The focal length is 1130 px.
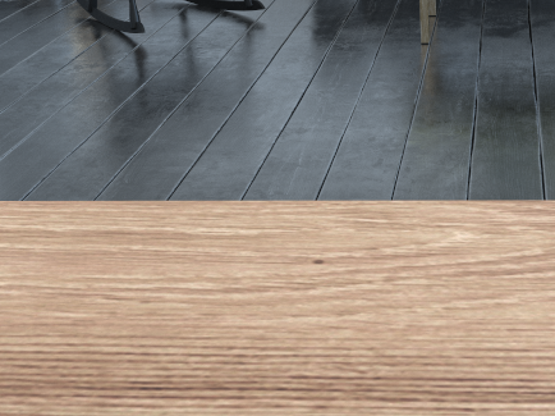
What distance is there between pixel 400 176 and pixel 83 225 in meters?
2.50

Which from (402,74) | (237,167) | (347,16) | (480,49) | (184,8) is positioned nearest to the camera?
(237,167)

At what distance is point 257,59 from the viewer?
3.79 m

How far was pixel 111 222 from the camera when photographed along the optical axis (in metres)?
0.21

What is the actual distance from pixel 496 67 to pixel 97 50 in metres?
1.42

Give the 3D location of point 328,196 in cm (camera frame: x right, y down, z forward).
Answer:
(12, -3, 259)

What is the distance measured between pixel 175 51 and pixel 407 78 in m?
0.91

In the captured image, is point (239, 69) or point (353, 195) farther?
point (239, 69)

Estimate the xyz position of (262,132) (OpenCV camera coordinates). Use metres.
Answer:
(-0.04, -0.20, 3.06)

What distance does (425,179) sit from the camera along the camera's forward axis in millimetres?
2644

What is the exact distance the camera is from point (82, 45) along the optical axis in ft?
13.5

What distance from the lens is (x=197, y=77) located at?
3628mm

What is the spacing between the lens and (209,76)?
143 inches

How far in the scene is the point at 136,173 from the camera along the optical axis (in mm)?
2833

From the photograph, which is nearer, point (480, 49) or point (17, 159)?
point (17, 159)

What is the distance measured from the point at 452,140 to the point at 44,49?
1.81m

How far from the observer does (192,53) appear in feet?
12.9

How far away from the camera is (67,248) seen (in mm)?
198

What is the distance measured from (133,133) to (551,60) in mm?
1359

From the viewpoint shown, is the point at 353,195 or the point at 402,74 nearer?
the point at 353,195

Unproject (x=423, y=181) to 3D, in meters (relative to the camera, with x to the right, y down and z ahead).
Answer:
(0.34, -0.06, 2.64)

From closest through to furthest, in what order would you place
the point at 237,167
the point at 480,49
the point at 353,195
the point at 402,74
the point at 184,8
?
the point at 353,195
the point at 237,167
the point at 402,74
the point at 480,49
the point at 184,8

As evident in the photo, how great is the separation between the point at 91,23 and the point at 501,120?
2018mm
